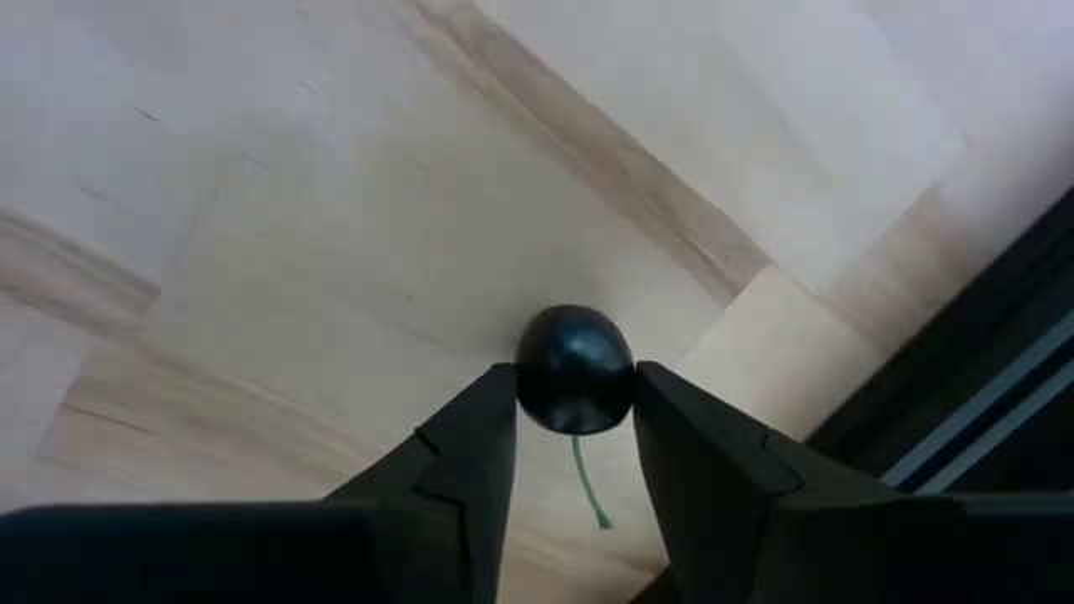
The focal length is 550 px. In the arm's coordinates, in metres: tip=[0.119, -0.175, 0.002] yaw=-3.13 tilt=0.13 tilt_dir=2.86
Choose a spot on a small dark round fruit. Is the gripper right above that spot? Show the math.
Small dark round fruit: at (573, 358)
Where the gripper would land: (588, 393)
Offset right in the picture ≈ -0.004 m
Offset up in the picture ≈ 0.009 m
Picture right, in the arm's axes = (cos(yaw), sin(yaw)) = (cos(-3.13), sin(-3.13)) = (-1.000, -0.012)
Picture up, in the arm's axes = (-sin(yaw), cos(yaw)) = (0.012, -1.000)
Move = offset right · picture right + offset up · picture up = -0.004 · (-1.000, -0.012) + 0.009 · (0.012, -1.000) = (0.004, -0.009) m
New position = tip + move = (0.119, -0.175) + (0.004, -0.009) = (0.123, -0.184) m
Length of the move = √(0.004² + (-0.009)²) = 0.010 m
Lined up (within 0.02 m)? 0.010 < 0.02, so yes
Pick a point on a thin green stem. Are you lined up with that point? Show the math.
Thin green stem: at (601, 525)
Where the gripper would land: (588, 393)
Offset right in the picture ≈ 0.010 m
Offset up in the picture ≈ -0.055 m
Picture right, in the arm's axes = (cos(yaw), sin(yaw)) = (cos(-3.13), sin(-3.13)) = (-1.000, -0.012)
Picture up, in the arm's axes = (-sin(yaw), cos(yaw)) = (0.012, -1.000)
Move = offset right · picture right + offset up · picture up = 0.010 · (-1.000, -0.012) + (-0.055) · (0.012, -1.000) = (-0.011, 0.055) m
New position = tip + move = (0.119, -0.175) + (-0.011, 0.055) = (0.108, -0.120) m
Length of the move = √((-0.011)² + 0.055²) = 0.056 m
Lined up (within 0.02 m)? 0.056 ≥ 0.02, so no
